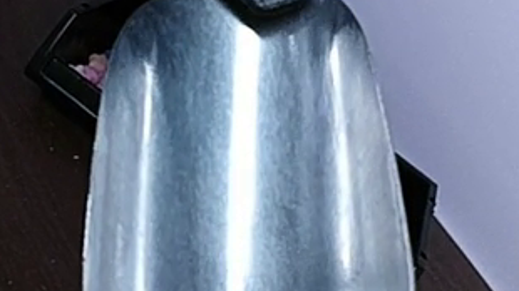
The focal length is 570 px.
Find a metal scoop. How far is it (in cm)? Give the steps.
Pixel: (250, 286)
Edge pixels: (84, 278), (412, 278)
Size in pixels = 412 − 84 = 328 px
Actual size ≈ 5.8 cm
Depth = focal length × actual size / size in pixels = 570 × 5.8 / 328 = 10.1 cm
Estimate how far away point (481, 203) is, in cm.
65.2
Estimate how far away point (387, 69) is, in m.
0.727
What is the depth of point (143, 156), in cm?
11.1
